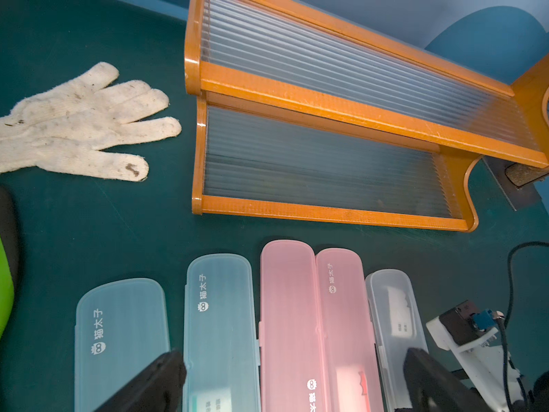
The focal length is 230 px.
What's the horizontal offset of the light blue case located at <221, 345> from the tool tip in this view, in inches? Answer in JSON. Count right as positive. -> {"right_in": -3}
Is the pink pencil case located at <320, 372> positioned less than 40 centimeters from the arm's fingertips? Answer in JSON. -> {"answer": true}
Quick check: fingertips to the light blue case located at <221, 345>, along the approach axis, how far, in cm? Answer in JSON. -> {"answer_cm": 10}
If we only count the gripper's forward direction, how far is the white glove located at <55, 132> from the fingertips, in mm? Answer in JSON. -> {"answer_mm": 221}
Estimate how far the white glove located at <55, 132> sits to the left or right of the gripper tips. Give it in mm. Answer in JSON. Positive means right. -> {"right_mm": -278}
